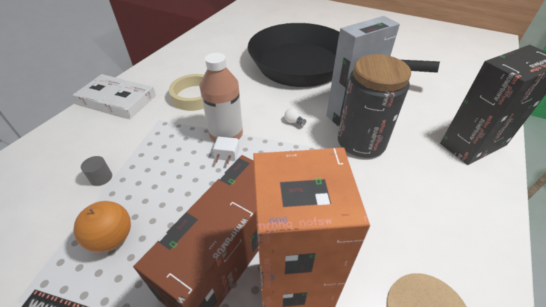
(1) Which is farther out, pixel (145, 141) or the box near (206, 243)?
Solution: pixel (145, 141)
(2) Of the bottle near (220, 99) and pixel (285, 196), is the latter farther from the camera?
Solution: no
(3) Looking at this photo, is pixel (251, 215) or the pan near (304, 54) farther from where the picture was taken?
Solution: the pan near (304, 54)
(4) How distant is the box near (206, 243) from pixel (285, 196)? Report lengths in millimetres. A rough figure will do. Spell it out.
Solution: one hundred thirty-five millimetres
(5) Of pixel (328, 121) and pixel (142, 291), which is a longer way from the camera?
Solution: pixel (328, 121)
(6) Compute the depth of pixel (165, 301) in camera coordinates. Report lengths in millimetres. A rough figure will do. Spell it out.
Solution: three hundred twenty-eight millimetres
